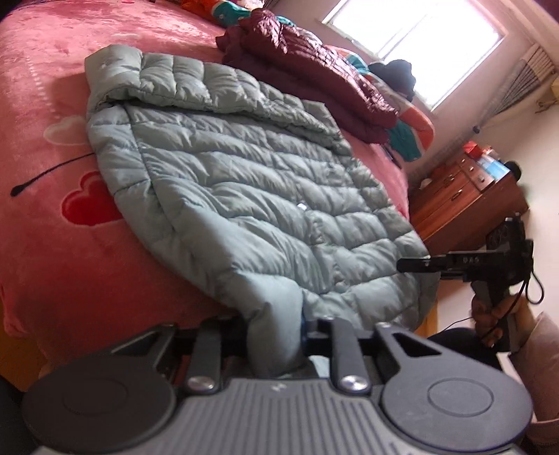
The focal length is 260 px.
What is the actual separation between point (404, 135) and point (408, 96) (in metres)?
0.319

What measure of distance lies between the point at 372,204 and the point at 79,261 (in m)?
0.320

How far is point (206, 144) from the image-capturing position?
21.2cm

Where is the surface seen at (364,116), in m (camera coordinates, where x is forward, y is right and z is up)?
(0.591, 0.225, 0.333)

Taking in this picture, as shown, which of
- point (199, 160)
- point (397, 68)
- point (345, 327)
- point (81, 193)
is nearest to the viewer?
point (345, 327)

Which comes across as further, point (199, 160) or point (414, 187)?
point (414, 187)

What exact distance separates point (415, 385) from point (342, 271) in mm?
160

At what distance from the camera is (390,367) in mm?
70

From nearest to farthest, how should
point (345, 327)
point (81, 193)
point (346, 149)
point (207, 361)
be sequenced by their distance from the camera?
point (207, 361), point (345, 327), point (81, 193), point (346, 149)

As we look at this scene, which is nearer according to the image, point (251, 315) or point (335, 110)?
point (251, 315)

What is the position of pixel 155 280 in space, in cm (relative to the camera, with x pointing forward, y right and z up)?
(14.8, -7.6, -2.1)

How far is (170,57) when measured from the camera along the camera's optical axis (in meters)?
0.271

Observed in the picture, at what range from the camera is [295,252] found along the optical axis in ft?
0.605

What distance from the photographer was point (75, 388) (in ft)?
0.149

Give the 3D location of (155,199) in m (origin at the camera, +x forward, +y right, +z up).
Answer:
(0.156, -0.079, 0.030)

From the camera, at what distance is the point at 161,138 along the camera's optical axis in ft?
0.634

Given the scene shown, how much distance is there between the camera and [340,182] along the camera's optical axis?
0.319 metres

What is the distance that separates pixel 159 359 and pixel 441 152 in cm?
263.7

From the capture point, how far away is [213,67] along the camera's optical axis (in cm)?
30.6

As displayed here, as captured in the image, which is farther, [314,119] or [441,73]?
[441,73]

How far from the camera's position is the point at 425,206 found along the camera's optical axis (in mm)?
1815

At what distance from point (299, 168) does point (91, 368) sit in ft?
0.847

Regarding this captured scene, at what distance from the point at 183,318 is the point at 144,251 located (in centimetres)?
5.0
